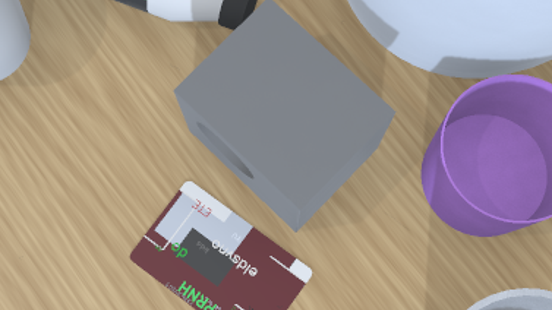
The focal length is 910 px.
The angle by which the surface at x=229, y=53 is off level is 0 degrees.
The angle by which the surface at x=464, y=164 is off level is 0 degrees.
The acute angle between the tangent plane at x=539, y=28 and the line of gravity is 1 degree.
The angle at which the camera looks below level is 78 degrees.
